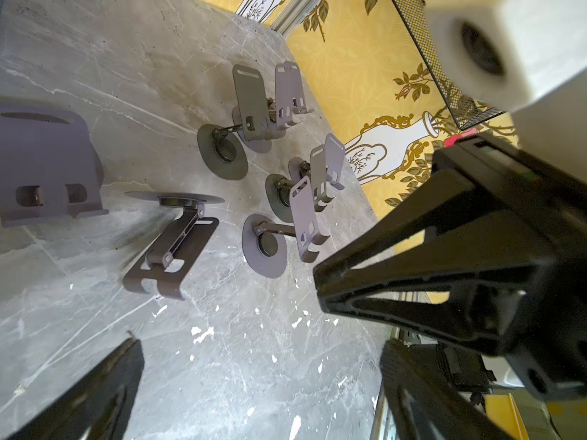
(1) Along the line the hand is pointing, how far ahead of the fingertips does the phone stand near [171, 248] lie? (Unit: cm) Number only.
Solution: 10.6
(2) Should the TCP slide left or right to align with the phone stand near [171, 248]?
Solution: left
